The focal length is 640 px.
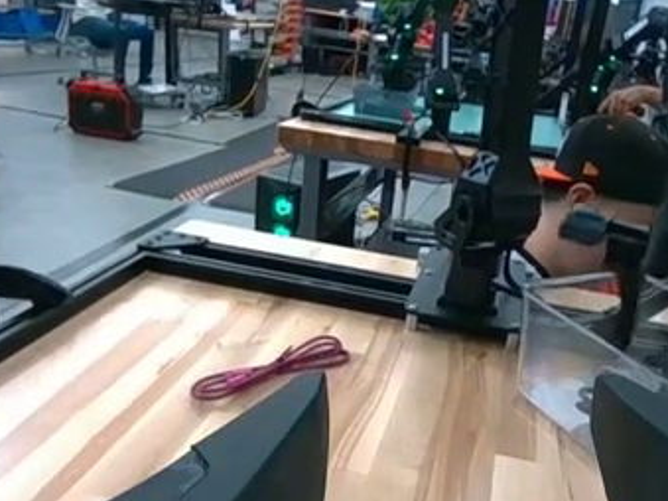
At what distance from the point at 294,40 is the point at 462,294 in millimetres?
4821

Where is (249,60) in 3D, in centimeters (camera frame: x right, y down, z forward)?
(-66.4, -154.1, 544.7)

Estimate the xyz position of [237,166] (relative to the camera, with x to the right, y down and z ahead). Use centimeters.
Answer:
(-64.9, -57.4, 460.9)

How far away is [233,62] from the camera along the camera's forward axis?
5448 mm

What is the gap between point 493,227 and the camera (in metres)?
0.629

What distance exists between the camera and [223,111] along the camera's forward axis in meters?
5.680

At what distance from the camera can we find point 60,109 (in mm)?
5546

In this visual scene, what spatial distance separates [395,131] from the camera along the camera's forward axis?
6.054ft

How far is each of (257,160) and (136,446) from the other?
172.08 inches

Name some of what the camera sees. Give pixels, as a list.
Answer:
- red cable (268, 367)

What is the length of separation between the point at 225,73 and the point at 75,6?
1.188 meters

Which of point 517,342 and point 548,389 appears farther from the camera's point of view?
point 517,342

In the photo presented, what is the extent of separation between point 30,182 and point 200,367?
147.86 inches

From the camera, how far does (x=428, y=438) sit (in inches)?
19.40

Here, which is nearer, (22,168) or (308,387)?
(308,387)

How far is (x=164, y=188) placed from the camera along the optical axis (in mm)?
4014

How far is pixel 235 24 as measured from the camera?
5.227 m

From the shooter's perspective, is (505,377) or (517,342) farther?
(517,342)
